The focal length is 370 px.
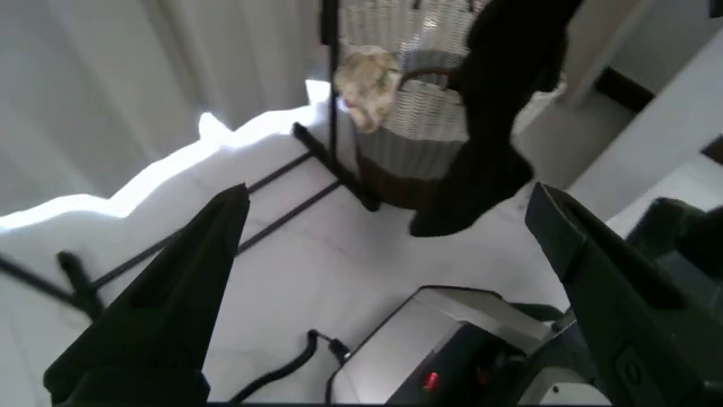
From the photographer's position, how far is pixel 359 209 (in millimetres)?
1106

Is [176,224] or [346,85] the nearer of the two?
[346,85]

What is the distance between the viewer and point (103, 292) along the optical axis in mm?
908

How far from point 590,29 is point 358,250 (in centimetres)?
108.8

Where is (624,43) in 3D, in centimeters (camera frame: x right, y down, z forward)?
(90.5, -54.9, 121.8)

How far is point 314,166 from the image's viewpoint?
3.856 ft

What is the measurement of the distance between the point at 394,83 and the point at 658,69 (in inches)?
44.01

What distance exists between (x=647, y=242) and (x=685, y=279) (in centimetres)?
6.0

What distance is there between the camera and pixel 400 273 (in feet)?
3.31

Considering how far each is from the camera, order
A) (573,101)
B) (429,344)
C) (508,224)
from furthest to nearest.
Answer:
(573,101), (508,224), (429,344)

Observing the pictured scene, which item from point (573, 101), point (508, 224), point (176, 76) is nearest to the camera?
point (176, 76)

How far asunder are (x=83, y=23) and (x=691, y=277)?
1.12 m

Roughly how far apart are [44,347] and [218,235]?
0.93m

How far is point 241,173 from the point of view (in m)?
1.13

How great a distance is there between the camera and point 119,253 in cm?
96.3

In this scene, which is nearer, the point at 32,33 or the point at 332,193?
the point at 32,33

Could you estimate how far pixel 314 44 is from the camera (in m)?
1.19

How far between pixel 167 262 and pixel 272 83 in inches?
41.61

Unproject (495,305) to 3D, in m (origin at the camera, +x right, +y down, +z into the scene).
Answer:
(0.270, 0.193, 0.708)

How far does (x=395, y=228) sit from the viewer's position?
1080mm

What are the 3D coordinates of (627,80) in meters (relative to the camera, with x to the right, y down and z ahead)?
(1.004, -0.464, 1.335)

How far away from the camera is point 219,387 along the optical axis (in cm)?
81.2
